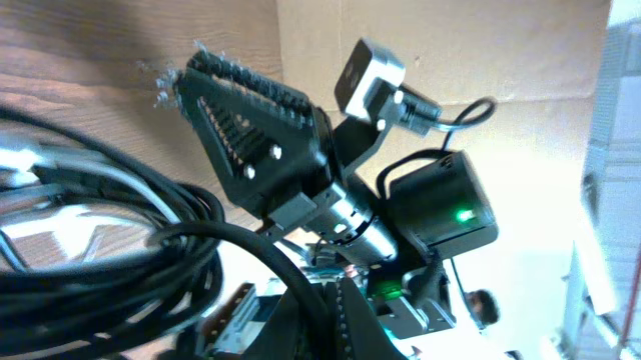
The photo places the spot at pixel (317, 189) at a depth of 18.9 cm.
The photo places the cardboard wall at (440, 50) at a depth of 80.5 cm.
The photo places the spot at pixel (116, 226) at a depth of 37.6 cm.
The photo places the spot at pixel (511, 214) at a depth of 88.9 cm.
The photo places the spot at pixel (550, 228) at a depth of 87.8 cm.
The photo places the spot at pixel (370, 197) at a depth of 24.1 cm.
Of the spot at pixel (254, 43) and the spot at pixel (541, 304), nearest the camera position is the spot at pixel (254, 43).
